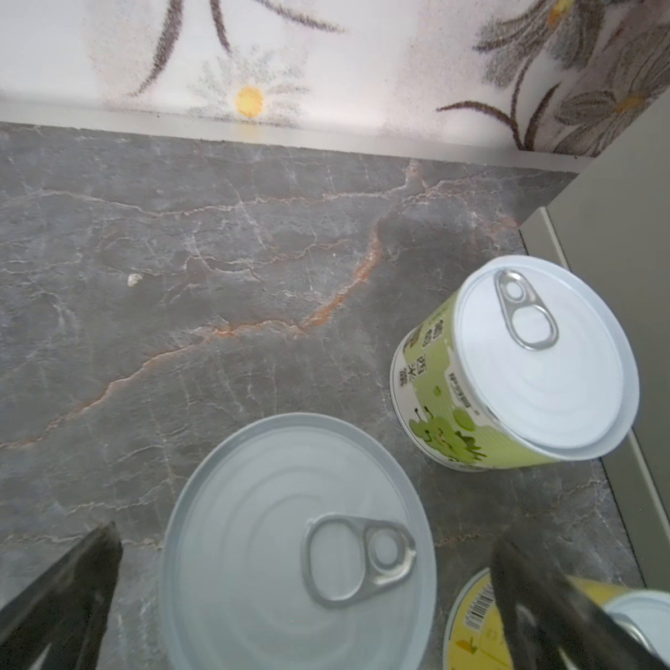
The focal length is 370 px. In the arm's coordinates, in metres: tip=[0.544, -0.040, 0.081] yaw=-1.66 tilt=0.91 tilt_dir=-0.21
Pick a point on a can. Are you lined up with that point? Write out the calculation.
Can: at (513, 375)
Going straight down, the gripper lands at: (274, 535)
Offset right in the image ≈ 0.080 m
Offset up in the image ≈ 0.049 m
Image right, in the arm's axes = (cos(yaw), sin(yaw)) = (cos(-1.66), sin(-1.66)) = (-0.089, -0.996)
Image up, in the arm's axes = (-sin(yaw), cos(yaw)) = (0.996, -0.089)
Move = offset right × image right + offset up × image up = 0.080 × (-0.089, -0.996) + 0.049 × (0.996, -0.089) = (0.042, -0.084) m
Target = tip + move = (0.544, -0.040) + (0.042, -0.084) = (0.586, -0.124) m
Distance to move = √(0.042² + (-0.084)²) = 0.094 m
Lined up (within 0.02 m)? 0.094 ≥ 0.02, so no
